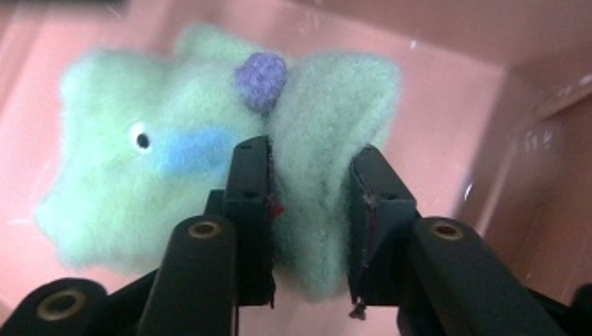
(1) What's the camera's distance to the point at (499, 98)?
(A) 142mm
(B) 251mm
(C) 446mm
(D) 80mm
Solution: (A) 142mm
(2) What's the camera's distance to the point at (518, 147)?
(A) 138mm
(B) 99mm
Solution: (A) 138mm
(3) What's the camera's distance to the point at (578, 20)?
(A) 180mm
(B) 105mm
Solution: (B) 105mm
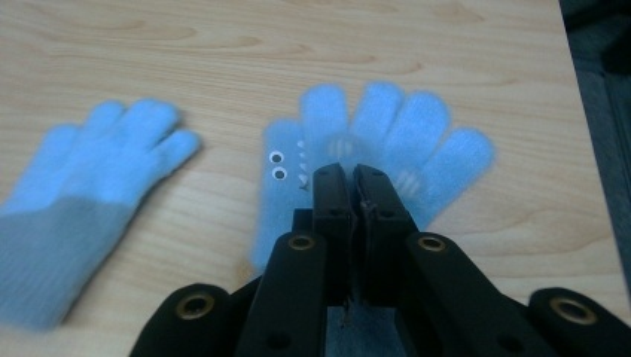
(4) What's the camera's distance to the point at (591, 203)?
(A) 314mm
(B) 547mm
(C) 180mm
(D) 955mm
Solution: (C) 180mm
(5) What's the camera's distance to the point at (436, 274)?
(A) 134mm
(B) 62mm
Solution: (B) 62mm
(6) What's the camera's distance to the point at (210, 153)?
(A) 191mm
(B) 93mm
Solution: (A) 191mm
